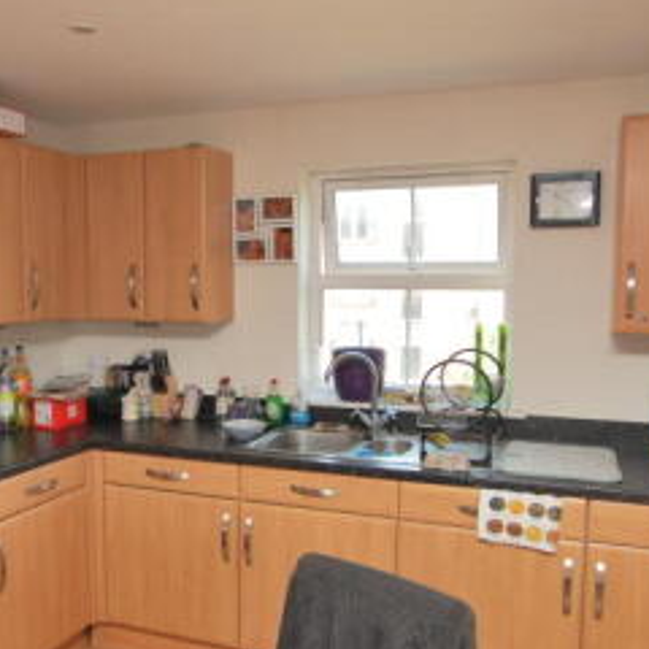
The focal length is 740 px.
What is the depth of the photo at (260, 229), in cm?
325.9
